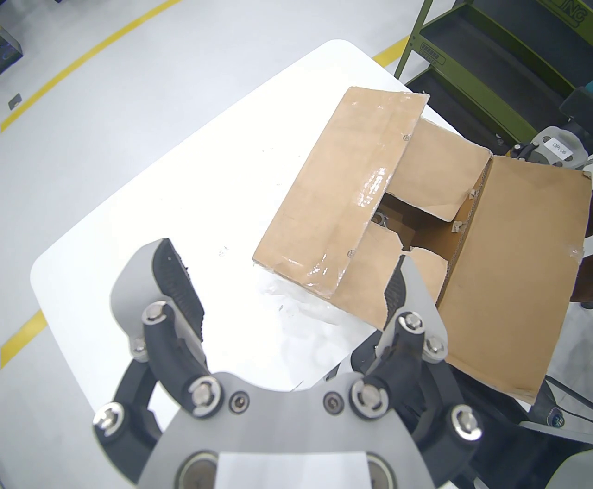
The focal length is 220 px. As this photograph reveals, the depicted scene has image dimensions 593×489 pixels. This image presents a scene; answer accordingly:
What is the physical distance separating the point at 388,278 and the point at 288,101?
480 mm

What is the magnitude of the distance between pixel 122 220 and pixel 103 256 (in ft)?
0.291

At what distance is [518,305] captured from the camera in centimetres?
22.4

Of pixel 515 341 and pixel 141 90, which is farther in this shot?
pixel 141 90

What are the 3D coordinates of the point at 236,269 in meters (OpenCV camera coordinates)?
(-0.107, 0.046, 0.456)

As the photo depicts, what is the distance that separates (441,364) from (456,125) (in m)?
1.374

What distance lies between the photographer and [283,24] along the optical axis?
1.384m

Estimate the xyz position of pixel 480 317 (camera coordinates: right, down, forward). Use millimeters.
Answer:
(211, 77, 231)

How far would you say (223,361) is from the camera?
423 mm

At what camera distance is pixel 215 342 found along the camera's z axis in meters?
0.430

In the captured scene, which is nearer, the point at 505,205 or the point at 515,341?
the point at 515,341

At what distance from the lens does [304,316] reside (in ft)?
1.420

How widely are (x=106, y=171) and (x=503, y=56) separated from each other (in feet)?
6.461

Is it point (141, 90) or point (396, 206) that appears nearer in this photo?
point (396, 206)

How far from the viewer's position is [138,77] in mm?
1341

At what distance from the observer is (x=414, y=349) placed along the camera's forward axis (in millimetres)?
73

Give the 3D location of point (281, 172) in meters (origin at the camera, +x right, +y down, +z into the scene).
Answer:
(-0.014, -0.168, 0.492)

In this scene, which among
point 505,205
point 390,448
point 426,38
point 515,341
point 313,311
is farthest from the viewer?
point 426,38

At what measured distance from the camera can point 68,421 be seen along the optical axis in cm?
97.3

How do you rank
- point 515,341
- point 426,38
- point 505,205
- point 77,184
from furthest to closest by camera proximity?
point 77,184 > point 426,38 > point 505,205 > point 515,341

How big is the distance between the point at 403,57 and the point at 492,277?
1023mm

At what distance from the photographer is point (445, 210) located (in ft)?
1.025

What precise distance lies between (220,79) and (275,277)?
1440 millimetres
